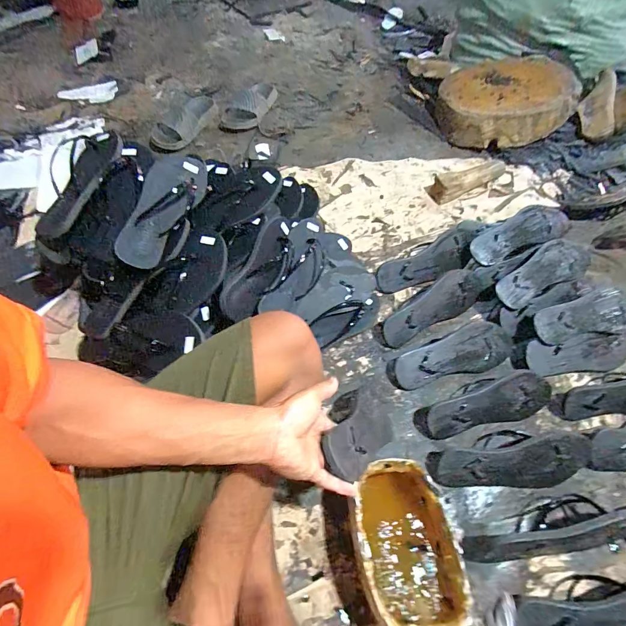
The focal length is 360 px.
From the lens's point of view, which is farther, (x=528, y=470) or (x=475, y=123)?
(x=475, y=123)

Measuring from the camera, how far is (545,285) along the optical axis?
70.3 centimetres

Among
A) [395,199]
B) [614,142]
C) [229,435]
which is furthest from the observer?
[614,142]

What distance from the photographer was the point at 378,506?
0.532 m

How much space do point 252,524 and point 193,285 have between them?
361 millimetres

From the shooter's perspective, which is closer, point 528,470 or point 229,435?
point 229,435

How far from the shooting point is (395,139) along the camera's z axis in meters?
1.062

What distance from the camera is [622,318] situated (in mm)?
675

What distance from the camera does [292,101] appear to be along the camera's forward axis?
118.2cm

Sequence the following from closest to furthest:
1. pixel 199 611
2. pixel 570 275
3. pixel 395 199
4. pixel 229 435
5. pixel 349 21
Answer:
1. pixel 229 435
2. pixel 199 611
3. pixel 570 275
4. pixel 395 199
5. pixel 349 21

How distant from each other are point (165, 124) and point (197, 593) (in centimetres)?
112.6

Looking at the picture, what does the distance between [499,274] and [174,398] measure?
0.669 m

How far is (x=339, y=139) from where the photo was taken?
1043 mm

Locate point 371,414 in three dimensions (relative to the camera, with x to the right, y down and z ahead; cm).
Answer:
(8.9, 15.4, 54.8)

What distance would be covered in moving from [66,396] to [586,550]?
703 millimetres

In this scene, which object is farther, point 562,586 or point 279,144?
point 279,144

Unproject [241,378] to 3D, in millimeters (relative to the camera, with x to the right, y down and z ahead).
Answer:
(-85, 79, 429)

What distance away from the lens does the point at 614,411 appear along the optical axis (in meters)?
0.627

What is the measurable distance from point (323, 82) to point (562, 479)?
1298 millimetres

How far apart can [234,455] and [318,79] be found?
4.288 feet

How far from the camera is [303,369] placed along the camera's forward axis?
17.46 inches

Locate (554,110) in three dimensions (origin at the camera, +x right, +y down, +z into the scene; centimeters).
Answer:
(62.2, -52.1, 92.7)

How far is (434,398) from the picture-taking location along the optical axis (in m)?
0.649
